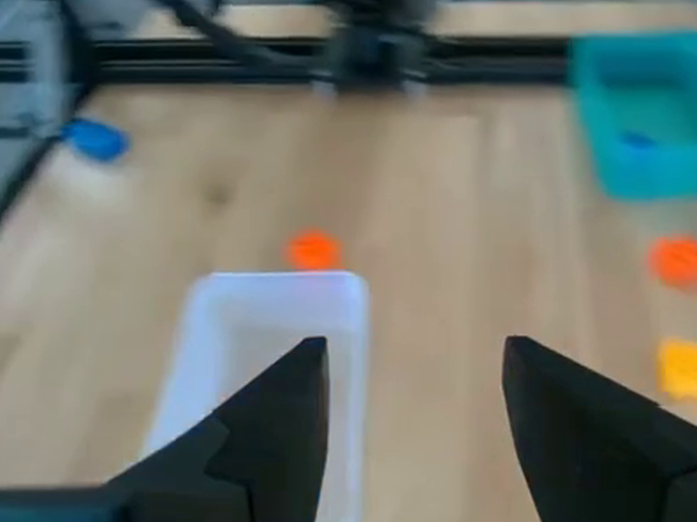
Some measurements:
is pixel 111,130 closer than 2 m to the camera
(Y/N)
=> Y
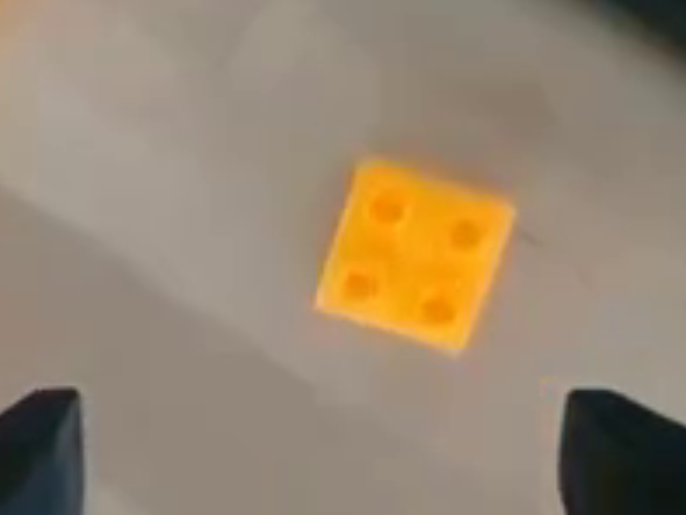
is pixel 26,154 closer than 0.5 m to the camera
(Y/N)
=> Y
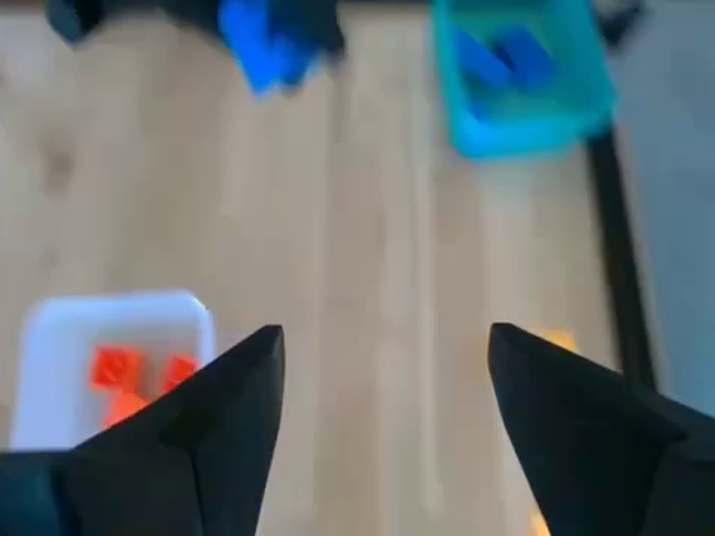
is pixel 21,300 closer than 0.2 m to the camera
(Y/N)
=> N
